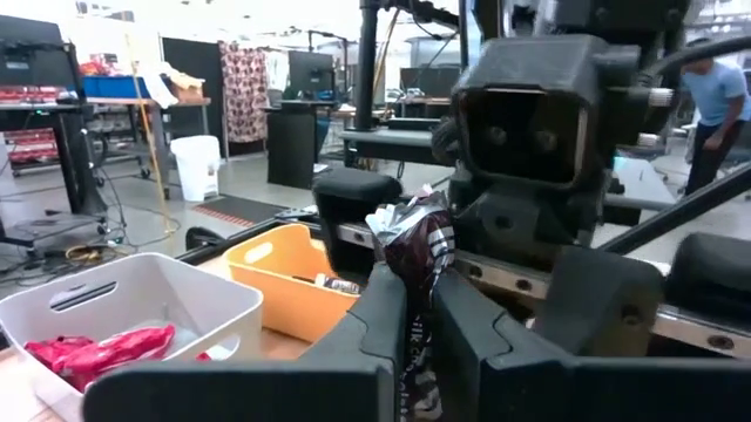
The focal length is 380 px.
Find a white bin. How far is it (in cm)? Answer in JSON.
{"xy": [194, 150], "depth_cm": 373.3}
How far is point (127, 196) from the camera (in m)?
3.899
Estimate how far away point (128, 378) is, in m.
0.035
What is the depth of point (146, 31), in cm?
430.0
